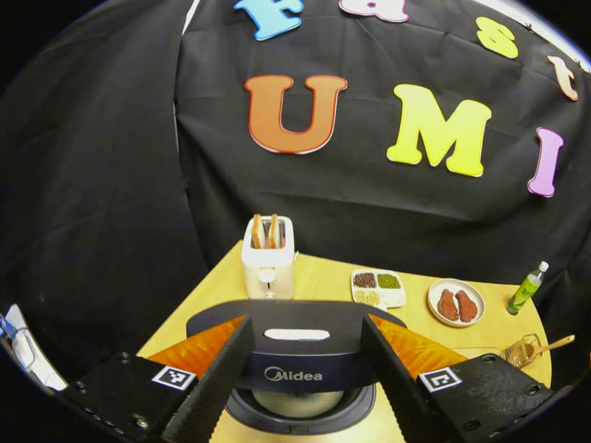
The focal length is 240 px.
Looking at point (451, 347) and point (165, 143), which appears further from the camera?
point (165, 143)

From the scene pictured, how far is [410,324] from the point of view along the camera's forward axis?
0.452m

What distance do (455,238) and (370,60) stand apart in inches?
28.37

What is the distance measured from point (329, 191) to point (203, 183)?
1.516ft

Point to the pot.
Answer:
(299, 410)

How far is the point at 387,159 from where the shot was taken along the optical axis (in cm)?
63.0

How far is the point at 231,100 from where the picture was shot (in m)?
0.644

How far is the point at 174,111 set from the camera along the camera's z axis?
0.655 metres

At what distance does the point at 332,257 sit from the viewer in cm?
80.6

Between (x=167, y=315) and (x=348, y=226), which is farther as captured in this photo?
(x=167, y=315)

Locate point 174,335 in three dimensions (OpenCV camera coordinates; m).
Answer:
(-0.284, 0.291, 0.418)

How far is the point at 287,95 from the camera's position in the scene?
613 mm

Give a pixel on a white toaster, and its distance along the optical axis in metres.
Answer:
[266,259], 0.468 metres

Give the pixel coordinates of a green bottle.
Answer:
[526,289]

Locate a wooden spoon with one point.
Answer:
(555, 344)

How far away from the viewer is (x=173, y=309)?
33.59 inches

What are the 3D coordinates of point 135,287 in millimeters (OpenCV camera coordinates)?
(-607, 269, 680)

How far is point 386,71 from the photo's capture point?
50.5cm

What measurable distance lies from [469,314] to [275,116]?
0.860 m

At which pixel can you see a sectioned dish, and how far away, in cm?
[378,288], 56.9 cm

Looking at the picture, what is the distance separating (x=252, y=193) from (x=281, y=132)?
0.823 feet

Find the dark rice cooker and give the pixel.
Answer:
[296, 374]

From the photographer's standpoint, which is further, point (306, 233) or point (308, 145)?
point (306, 233)
